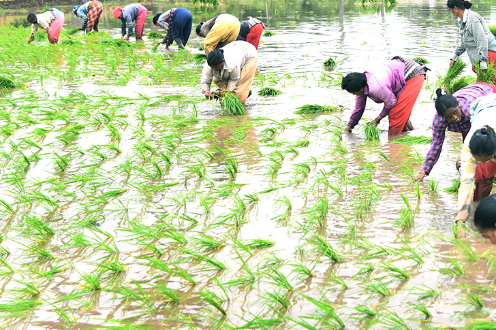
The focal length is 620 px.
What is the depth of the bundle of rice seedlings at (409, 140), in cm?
568.0
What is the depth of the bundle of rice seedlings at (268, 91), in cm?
800.0
